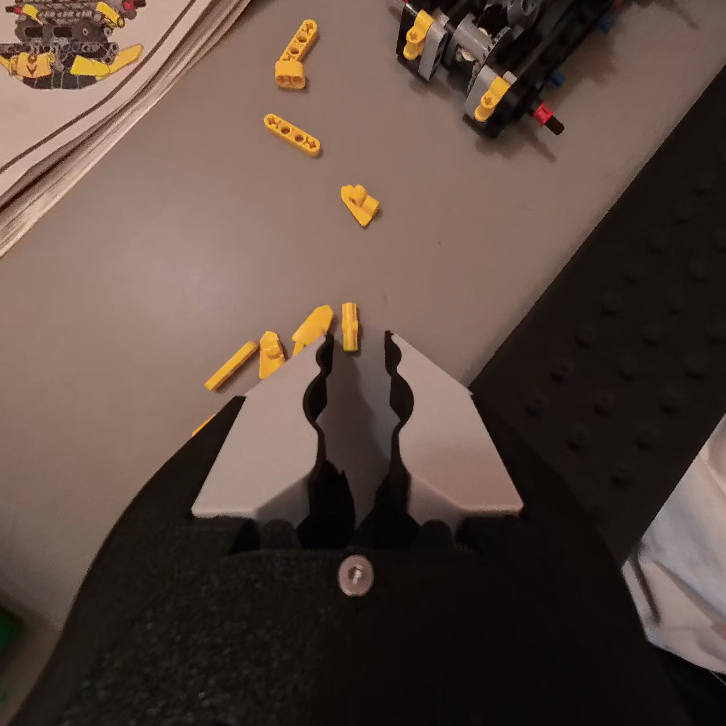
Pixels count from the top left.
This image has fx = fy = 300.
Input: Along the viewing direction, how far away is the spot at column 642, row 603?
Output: It's 0.227 m away.
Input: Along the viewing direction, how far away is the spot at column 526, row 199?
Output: It's 0.174 m away.
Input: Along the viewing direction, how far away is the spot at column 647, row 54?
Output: It's 0.186 m away.
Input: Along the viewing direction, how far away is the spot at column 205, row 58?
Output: It's 0.162 m away.
